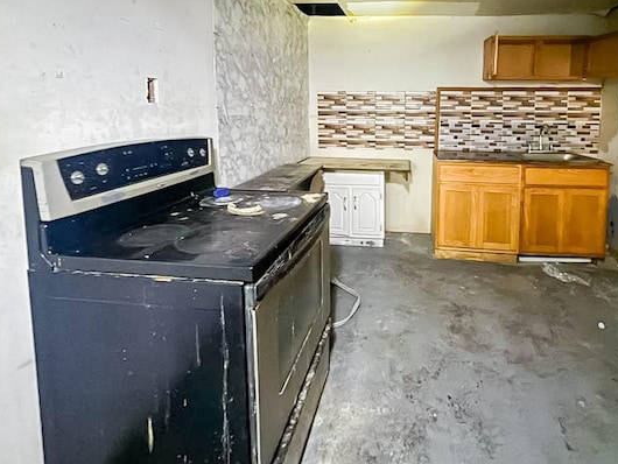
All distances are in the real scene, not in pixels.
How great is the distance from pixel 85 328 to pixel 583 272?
3.95m

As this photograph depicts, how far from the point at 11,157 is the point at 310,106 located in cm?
424

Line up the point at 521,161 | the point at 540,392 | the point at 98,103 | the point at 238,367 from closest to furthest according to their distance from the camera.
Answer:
the point at 238,367 < the point at 98,103 < the point at 540,392 < the point at 521,161

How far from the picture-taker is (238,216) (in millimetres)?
1963

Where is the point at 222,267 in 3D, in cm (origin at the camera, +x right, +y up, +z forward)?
(-22, -9, 136)

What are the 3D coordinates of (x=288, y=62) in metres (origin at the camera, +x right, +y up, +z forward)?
(-0.17, 1.45, 4.56)

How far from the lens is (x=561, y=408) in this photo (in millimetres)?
2356

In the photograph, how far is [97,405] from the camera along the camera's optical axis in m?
1.50

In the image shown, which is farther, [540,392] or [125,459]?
[540,392]

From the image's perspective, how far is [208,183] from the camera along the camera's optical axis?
2.51 meters

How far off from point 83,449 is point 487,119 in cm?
464

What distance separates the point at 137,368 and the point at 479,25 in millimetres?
4757

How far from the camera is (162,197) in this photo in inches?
80.2

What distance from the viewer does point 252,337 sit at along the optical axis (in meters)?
1.37

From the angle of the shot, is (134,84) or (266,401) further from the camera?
(134,84)

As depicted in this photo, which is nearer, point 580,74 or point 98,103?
point 98,103

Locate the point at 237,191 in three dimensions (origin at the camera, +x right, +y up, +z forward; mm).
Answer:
(-332, 187, 2489)

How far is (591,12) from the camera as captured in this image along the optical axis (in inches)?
186

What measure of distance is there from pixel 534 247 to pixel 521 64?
1.69m

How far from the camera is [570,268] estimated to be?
4337 mm

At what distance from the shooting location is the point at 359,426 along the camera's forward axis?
2.26 metres

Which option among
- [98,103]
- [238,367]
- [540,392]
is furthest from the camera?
[540,392]

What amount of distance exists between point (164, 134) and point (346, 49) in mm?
3453
